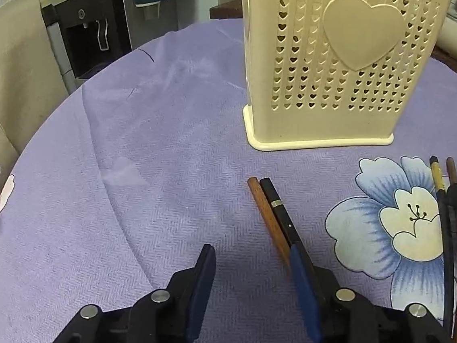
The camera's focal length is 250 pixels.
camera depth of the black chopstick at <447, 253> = 13 centimeters.
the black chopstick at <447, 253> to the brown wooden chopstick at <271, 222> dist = 13 centimeters.
